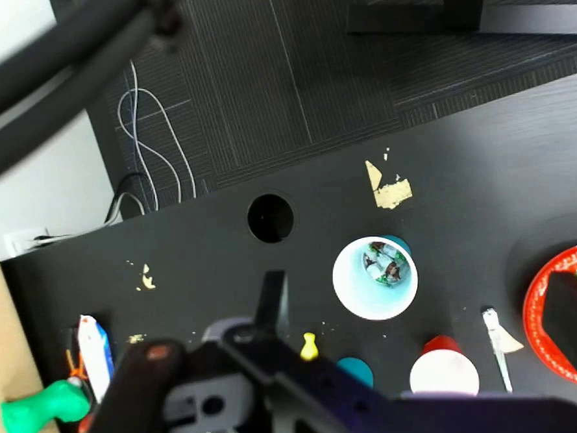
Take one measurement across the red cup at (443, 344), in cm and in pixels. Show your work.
True size ≈ 4.1 cm
Endpoints: (424, 346), (457, 343)
Apparent size = √((457 - 424)² + (346 - 343)²) = 33 px
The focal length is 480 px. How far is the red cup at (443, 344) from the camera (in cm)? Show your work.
Distance from the camera = focal length · true size / apparent size = 480 · 4.1 / 33 = 59.6 cm
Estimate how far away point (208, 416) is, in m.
0.12
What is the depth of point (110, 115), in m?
1.59
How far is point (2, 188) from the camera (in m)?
1.17
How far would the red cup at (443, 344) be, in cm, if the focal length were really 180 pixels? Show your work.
Distance from the camera = focal length · true size / apparent size = 180 · 4.1 / 33 = 22.4 cm
